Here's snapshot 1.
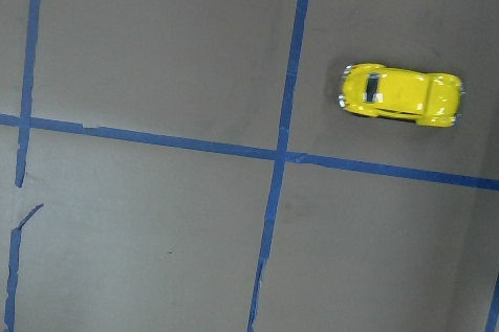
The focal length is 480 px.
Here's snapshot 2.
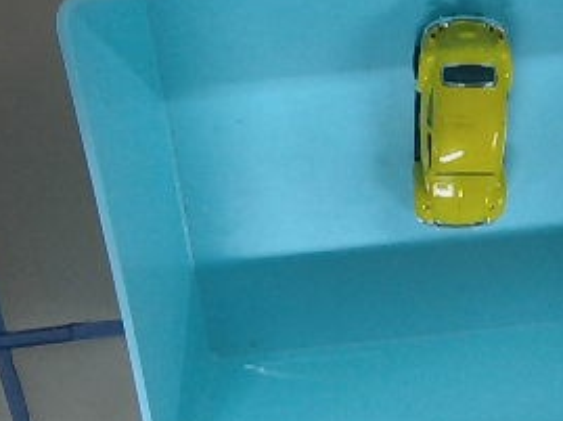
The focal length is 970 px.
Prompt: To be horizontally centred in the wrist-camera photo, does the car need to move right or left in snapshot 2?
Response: left

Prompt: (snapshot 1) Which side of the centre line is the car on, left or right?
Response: right

